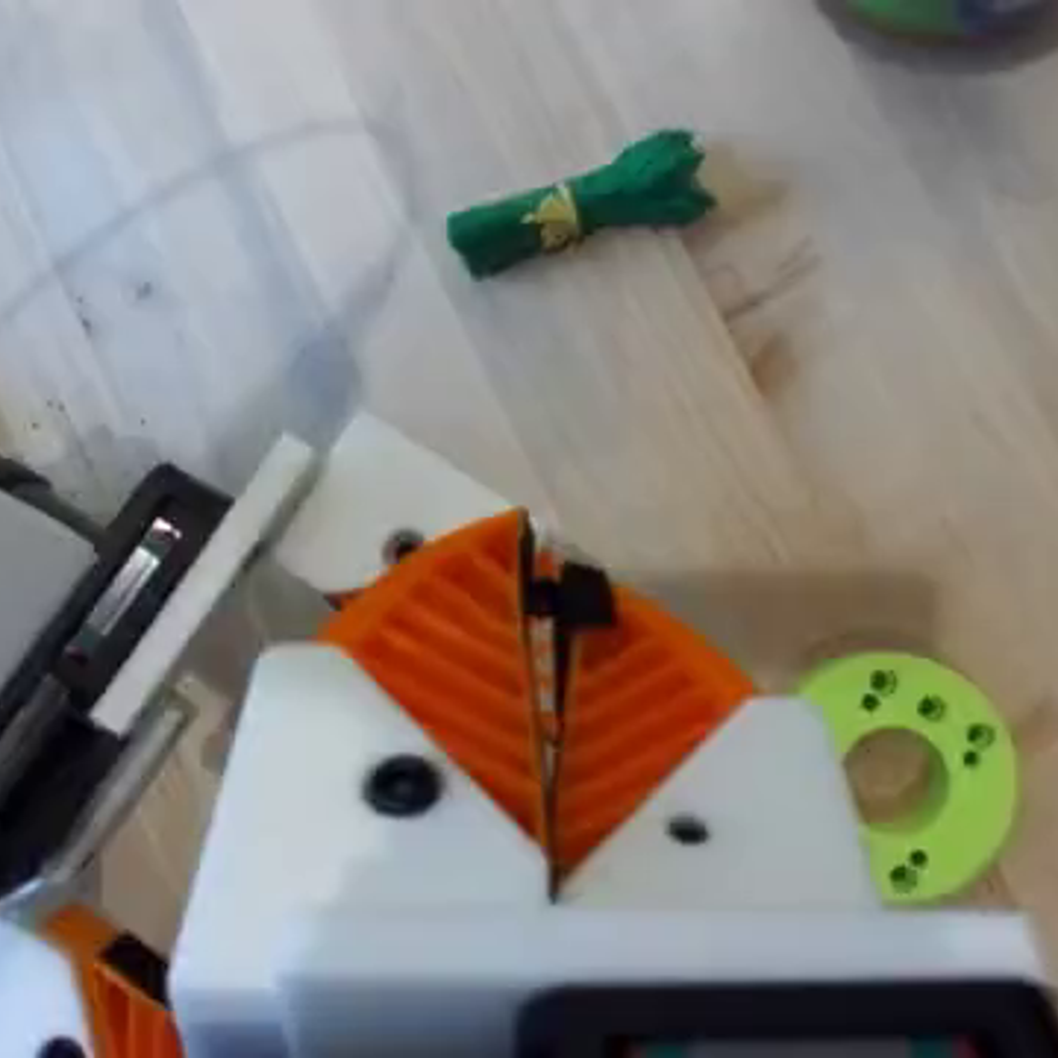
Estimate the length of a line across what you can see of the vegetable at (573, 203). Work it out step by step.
Real size ≈ 9.8 cm
Endpoints: (445, 237), (701, 170)
Size in pixels = √((701 − 445)² + (237 − 170)²) = 265 px
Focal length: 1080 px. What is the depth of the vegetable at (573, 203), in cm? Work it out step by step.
Depth = focal length × real size / size in pixels = 1080 × 9.8 / 265 = 39.9 cm
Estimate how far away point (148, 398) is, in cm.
42.4
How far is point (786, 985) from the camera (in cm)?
10.6
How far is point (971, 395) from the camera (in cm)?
40.7
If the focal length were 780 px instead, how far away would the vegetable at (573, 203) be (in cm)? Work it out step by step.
Depth = focal length × real size / size in pixels = 780 × 9.8 / 265 = 28.8 cm
